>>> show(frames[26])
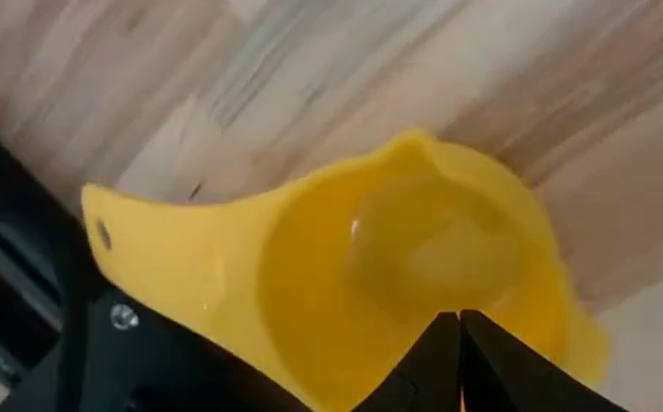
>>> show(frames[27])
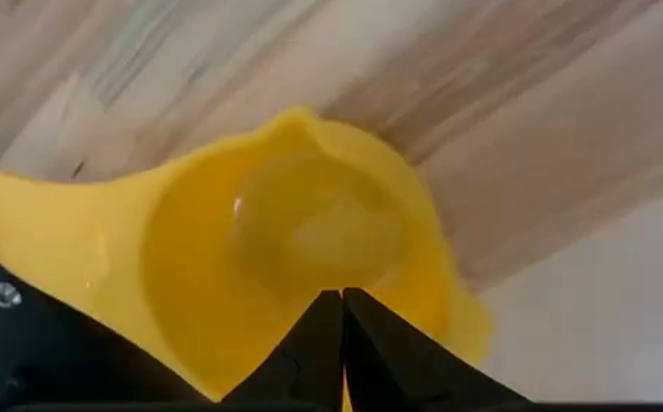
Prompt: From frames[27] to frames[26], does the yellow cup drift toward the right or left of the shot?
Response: Right

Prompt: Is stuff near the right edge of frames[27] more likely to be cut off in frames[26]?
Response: Yes

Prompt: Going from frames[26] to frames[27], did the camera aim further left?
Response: No

